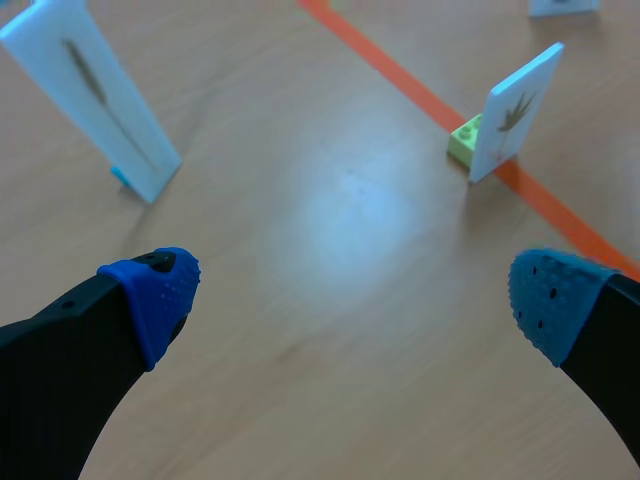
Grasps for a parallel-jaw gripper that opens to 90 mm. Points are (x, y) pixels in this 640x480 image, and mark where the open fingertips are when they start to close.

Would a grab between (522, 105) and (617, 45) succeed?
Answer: No

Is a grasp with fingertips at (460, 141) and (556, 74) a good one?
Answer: Yes

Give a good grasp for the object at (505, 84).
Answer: [[457, 137], [563, 80]]

